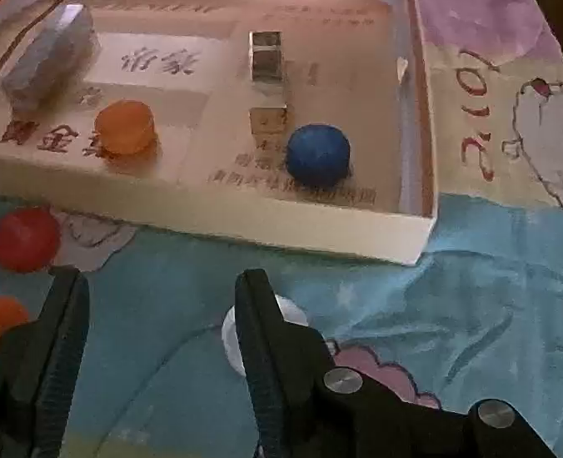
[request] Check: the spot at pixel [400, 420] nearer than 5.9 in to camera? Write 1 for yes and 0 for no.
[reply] 1
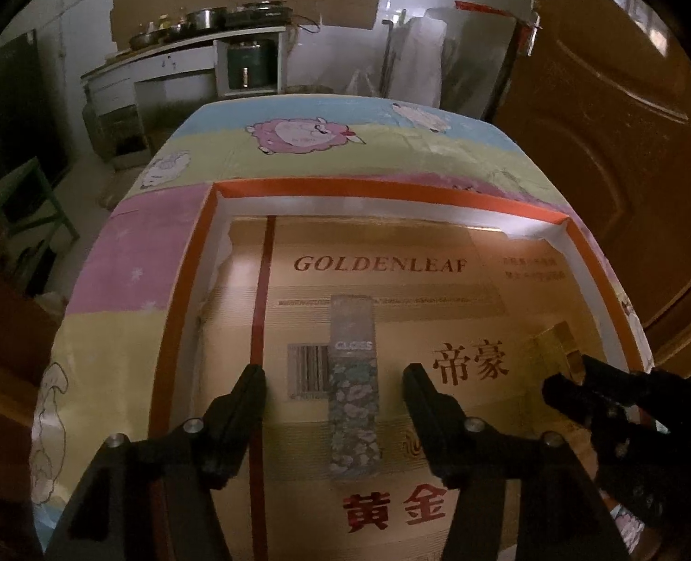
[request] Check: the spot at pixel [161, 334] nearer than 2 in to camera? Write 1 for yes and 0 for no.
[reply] 0
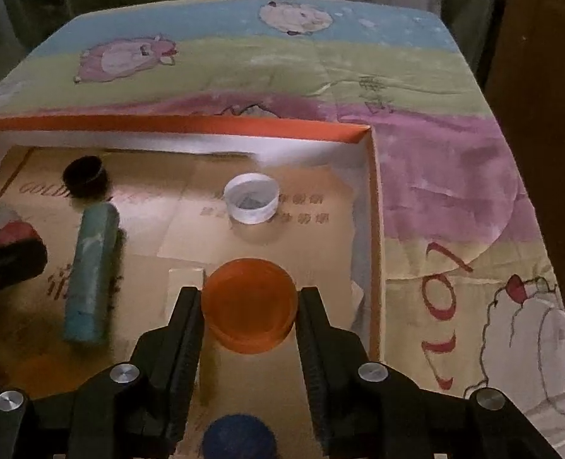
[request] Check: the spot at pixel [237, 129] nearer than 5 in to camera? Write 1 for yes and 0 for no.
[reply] 0
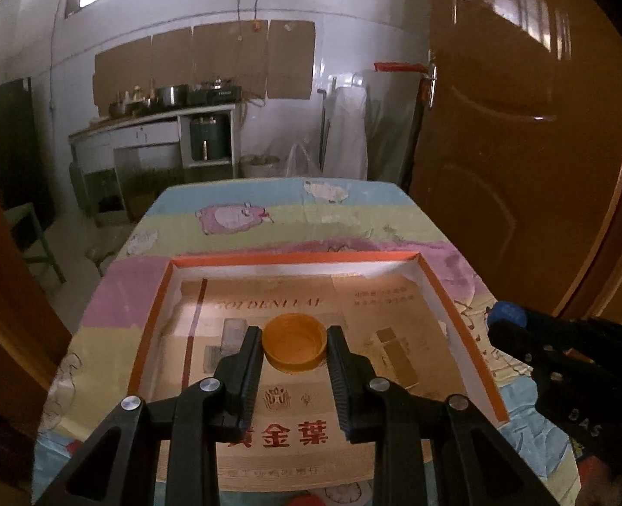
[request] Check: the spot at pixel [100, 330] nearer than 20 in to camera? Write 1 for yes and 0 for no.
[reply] 1
